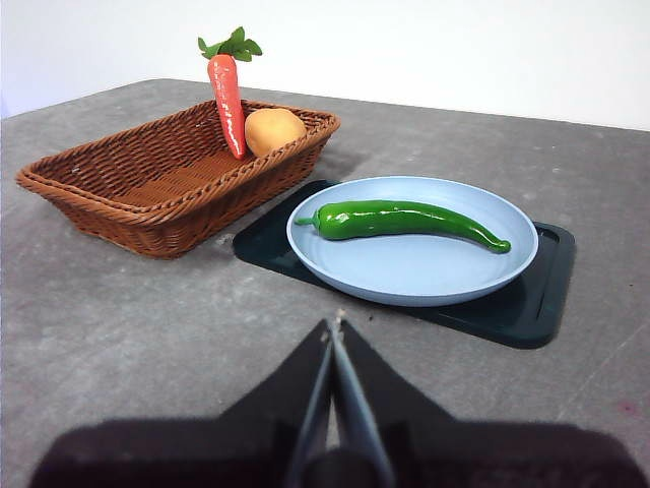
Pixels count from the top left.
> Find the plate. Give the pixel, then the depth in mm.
<405, 268>, 362 mm
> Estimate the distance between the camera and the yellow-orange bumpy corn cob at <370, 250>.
No yellow-orange bumpy corn cob in view, so I can't say.
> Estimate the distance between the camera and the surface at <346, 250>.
approx. 385 mm
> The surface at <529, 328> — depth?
approx. 305 mm
